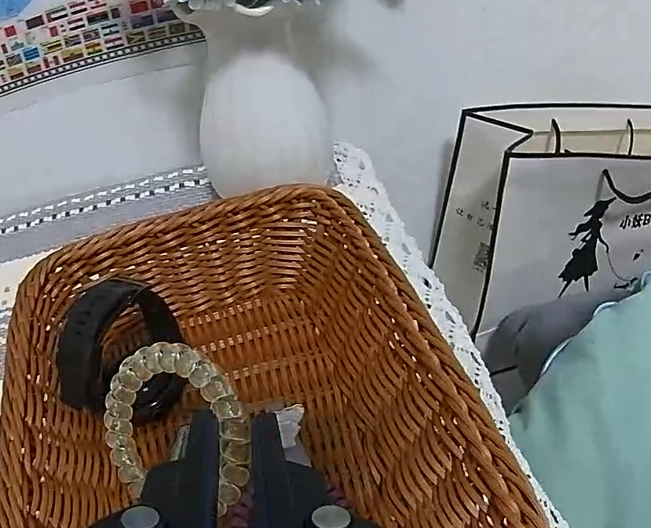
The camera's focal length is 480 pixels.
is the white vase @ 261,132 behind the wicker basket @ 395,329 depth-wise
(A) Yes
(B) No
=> (A) Yes
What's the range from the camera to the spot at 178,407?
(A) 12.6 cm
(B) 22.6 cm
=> (B) 22.6 cm
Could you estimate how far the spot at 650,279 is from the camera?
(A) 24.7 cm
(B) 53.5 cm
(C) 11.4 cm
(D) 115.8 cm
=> (A) 24.7 cm
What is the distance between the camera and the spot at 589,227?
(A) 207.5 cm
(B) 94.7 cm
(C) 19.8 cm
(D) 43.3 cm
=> (D) 43.3 cm
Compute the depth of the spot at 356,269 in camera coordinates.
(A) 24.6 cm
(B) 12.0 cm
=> (A) 24.6 cm
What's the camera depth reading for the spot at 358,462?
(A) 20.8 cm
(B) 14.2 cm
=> (A) 20.8 cm
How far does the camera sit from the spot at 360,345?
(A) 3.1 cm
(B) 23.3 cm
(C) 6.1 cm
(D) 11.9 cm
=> (B) 23.3 cm
